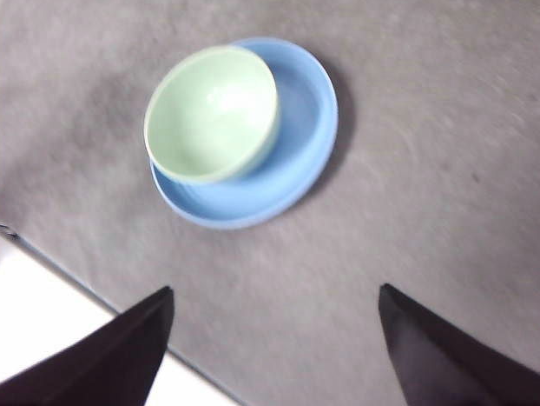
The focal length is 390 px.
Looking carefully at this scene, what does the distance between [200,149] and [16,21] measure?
1.500 feet

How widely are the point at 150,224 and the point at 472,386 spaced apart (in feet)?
1.252

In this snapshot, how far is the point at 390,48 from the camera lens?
371mm

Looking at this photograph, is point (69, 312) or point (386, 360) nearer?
point (386, 360)

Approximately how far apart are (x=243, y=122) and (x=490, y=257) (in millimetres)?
249

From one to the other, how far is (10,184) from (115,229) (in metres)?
0.192

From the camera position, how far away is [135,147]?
0.455 metres

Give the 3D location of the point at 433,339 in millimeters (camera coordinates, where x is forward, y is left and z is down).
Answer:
(87, -36, 30)

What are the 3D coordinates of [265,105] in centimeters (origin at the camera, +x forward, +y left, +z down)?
(36.7, 0.4, -9.1)

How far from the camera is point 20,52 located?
589 mm

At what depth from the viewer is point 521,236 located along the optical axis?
291 millimetres

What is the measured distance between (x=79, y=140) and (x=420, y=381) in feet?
1.624

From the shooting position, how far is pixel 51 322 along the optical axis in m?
0.426

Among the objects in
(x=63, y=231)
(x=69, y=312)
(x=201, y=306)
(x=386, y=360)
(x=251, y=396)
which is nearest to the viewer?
(x=386, y=360)

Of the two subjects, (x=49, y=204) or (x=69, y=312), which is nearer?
(x=69, y=312)

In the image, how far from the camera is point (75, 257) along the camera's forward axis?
0.440 metres

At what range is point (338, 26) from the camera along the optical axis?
399 mm

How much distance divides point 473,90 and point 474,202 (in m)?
0.098

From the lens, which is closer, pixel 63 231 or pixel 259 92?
pixel 259 92

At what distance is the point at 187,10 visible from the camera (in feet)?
1.589

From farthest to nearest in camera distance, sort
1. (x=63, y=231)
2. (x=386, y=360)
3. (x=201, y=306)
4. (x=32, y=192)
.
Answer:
(x=32, y=192) > (x=63, y=231) > (x=201, y=306) > (x=386, y=360)

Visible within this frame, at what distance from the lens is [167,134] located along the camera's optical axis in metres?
0.395

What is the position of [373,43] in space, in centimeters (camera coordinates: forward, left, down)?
(37.9, -10.0, -15.5)
